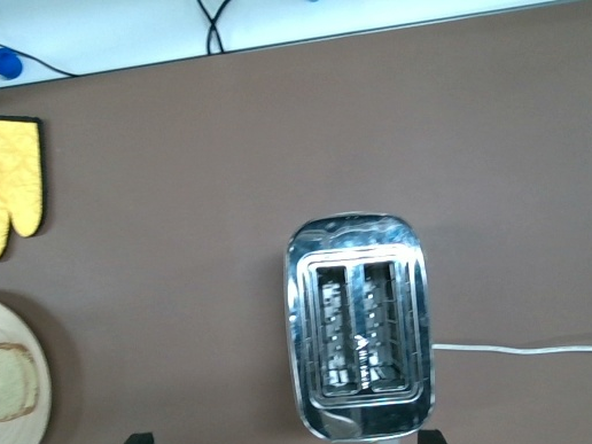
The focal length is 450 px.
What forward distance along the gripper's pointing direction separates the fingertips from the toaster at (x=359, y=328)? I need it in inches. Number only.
12.7
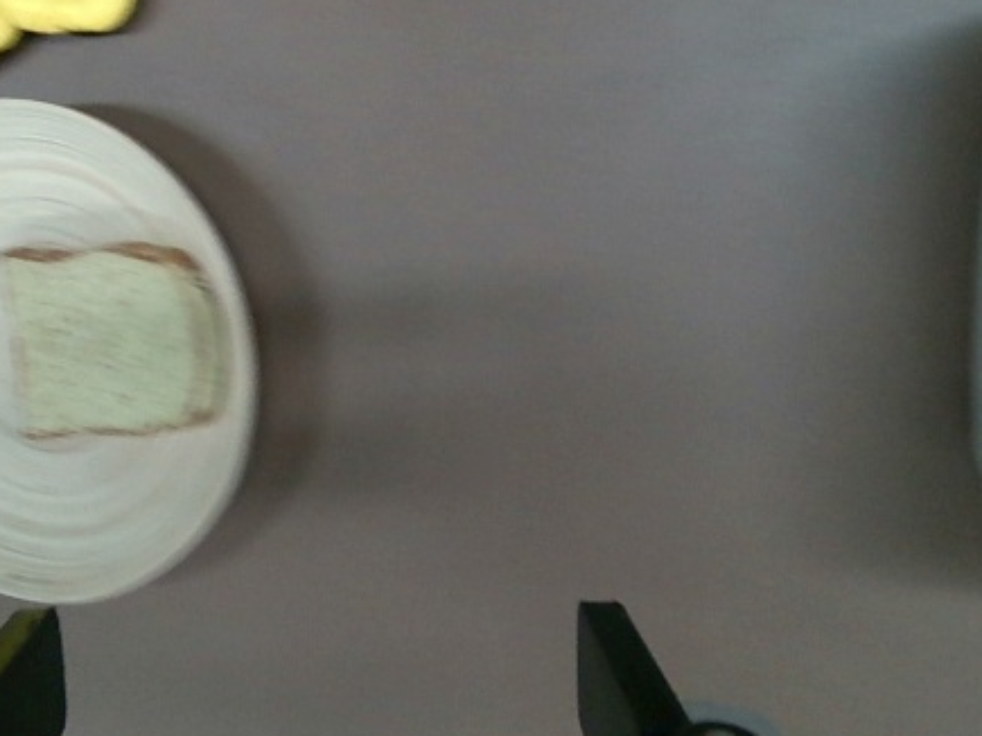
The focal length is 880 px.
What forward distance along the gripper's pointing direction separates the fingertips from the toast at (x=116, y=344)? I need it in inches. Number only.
13.9
